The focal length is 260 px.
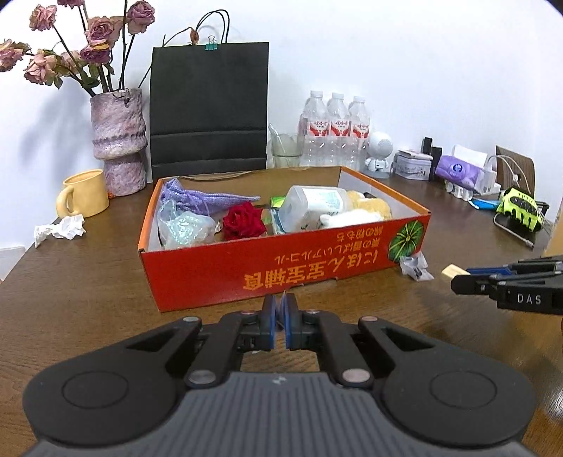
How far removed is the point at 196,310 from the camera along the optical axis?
9.41 inches

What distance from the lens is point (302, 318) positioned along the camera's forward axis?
0.350 ft

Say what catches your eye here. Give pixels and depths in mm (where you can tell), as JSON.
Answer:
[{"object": "white bottle", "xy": [313, 205], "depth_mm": 322}, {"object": "crumpled tissue", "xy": [60, 228], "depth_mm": 341}, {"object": "black paper bag", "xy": [209, 105], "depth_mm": 487}, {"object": "clear plastic packet", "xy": [415, 267]}, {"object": "yellow eraser block", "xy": [454, 271]}, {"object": "red cardboard box", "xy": [282, 267], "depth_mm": 249}]

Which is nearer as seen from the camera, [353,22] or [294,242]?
[294,242]

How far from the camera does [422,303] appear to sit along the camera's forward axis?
253 mm

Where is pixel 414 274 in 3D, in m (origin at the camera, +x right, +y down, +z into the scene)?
(0.163, 0.046, 0.288)

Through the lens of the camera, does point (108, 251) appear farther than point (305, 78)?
No

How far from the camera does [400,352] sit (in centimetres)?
6.7

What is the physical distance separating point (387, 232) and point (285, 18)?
0.611 m

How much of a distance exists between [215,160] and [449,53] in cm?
89.9

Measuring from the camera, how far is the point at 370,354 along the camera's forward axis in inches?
3.13

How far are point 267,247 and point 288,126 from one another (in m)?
0.526

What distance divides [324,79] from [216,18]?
33.2cm

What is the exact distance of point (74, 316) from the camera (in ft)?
0.680

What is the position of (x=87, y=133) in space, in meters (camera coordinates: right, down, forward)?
(-0.505, -0.269, 0.514)

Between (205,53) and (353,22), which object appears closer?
(205,53)

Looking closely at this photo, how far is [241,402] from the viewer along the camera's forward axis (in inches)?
1.96

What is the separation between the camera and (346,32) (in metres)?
0.552
